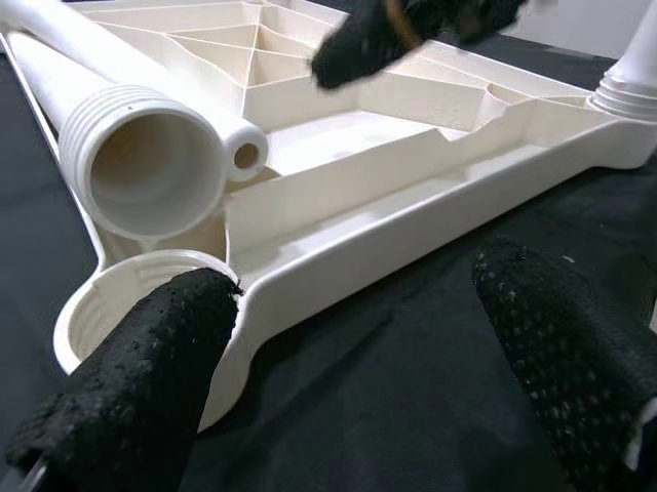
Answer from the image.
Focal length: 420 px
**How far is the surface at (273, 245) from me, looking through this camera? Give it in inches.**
About 8.2 in from the camera.

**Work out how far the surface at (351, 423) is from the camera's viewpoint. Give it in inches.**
5.4 in, roughly.

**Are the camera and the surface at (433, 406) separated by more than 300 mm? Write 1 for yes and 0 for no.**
0

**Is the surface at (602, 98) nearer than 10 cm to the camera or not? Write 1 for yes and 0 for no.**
0

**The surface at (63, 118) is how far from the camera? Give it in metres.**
Approximately 0.175 m.

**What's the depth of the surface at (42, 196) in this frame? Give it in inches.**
The surface at (42, 196) sits about 8.4 in away.

